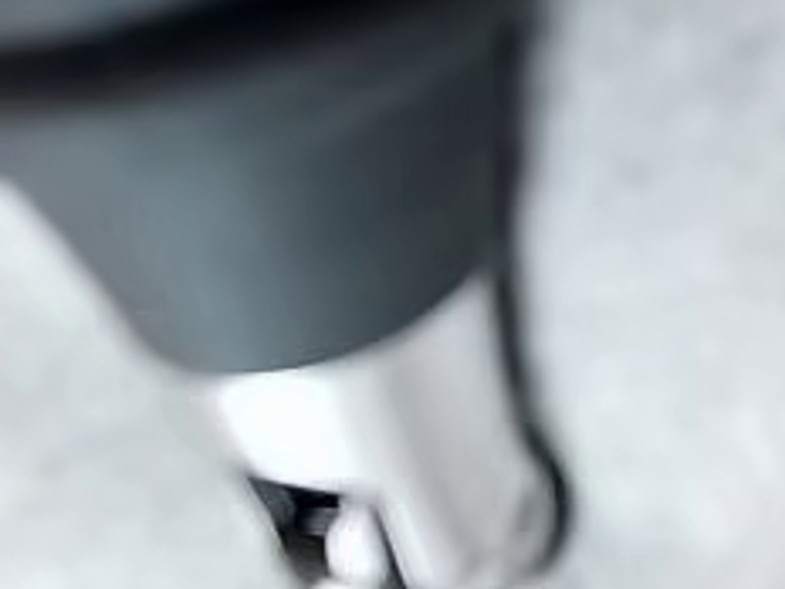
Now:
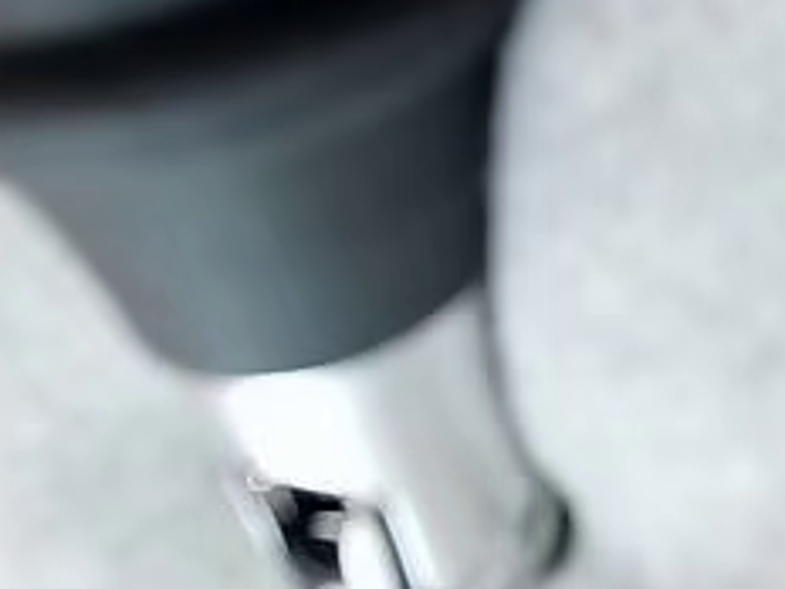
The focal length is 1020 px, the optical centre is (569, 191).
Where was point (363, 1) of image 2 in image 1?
on the gripper
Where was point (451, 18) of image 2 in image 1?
on the gripper
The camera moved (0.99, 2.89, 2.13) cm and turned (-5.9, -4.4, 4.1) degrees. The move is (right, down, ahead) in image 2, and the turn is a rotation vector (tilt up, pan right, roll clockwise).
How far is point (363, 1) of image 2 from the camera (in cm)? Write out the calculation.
In image 1: it moves with the camera, so can't triangulate
Depth ≈ 6.9 cm
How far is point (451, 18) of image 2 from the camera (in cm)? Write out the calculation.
In image 1: it moves with the camera, so can't triangulate
Depth ≈ 7.2 cm
